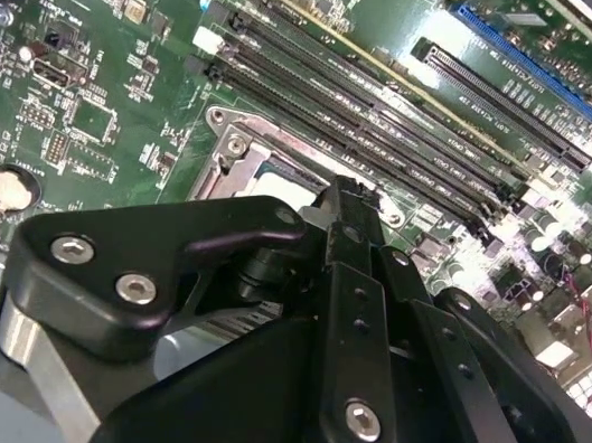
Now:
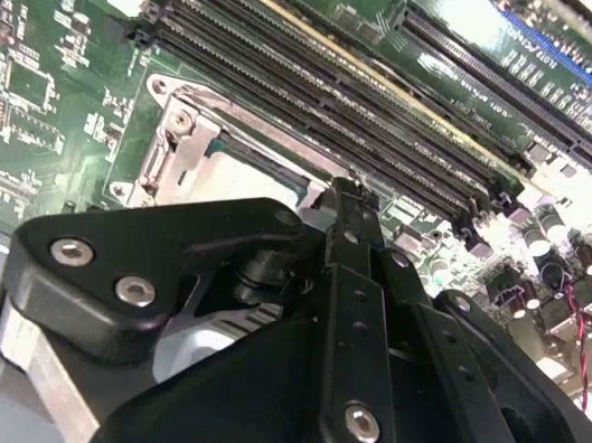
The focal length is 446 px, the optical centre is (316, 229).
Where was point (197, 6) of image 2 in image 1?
[257, 48]
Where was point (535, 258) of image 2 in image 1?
[537, 254]
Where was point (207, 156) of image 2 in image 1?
[256, 177]
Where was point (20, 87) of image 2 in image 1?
[83, 122]
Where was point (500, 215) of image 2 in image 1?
[509, 214]
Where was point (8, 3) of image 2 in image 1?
[86, 49]
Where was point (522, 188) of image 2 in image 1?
[524, 191]
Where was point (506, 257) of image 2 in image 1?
[510, 257]
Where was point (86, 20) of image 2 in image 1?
[156, 62]
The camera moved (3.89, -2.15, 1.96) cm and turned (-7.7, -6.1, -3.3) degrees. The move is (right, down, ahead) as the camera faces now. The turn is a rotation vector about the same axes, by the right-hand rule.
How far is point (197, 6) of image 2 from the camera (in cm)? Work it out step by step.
In image 1: (257, 48)
Lens distortion: small
Without the rotation = (257, 48) rotated by (7.7, 6.1, 3.3) degrees = (315, -27)
Parallax in x = 315 - 197 = 118 px
Pixels from centre = 315 - 316 = -1 px
Depth = (focal length * move right - pixels from centre * move ahead) / parallax = (446 * 3.89 - (-1) * 1.96) / 118 = (1734.94 - (-1.96)) / 118 = 1736.9 / 118 = 14.7 cm
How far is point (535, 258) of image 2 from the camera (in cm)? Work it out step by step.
In image 1: (537, 254)
Lens distortion: small
Without the rotation = (537, 254) rotated by (7.7, 6.1, 3.3) degrees = (599, 209)
Parallax in x = 599 - 535 = 64 px
Pixels from centre = 599 - 316 = 283 px
Depth = (focal length * move right - pixels from centre * move ahead) / parallax = (446 * 3.89 - 283 * 1.96) / 64 = (1734.94 - 554.68) / 64 = 1180.26 / 64 = 18.4 cm
